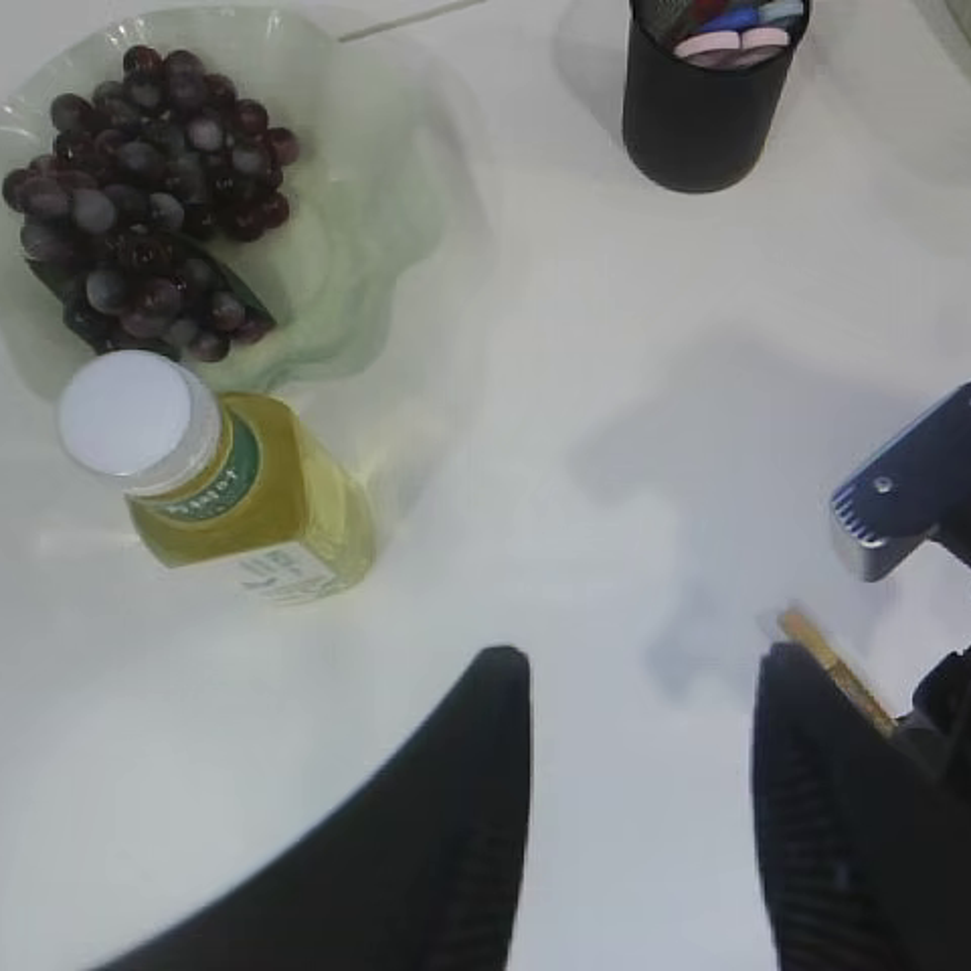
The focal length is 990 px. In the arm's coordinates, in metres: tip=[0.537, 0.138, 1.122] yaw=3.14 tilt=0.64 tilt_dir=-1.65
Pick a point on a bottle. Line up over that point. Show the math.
Bottle: pixel (229, 486)
Where the gripper would land: (589, 720)
Error right in the picture: about -0.121 m
Error up in the picture: about 0.073 m
Picture right, in the arm's axes = (cos(yaw), sin(yaw)) = (cos(3.14), sin(3.14)) = (-1.000, 0.002)
Picture up, in the arm's axes = (-sin(yaw), cos(yaw)) = (-0.002, -1.000)
Move = error right * picture right + error up * picture up = -0.121 * (-1.000, 0.002) + 0.073 * (-0.002, -1.000) = (0.121, -0.073) m
Goal = tip + move = (0.537, 0.138) + (0.121, -0.073) = (0.658, 0.065) m
Length of the move = sqrt(0.121^2 + (-0.073)^2) = 0.141 m
Lined up already (within 0.02 m)? 0.141 >= 0.02, so no
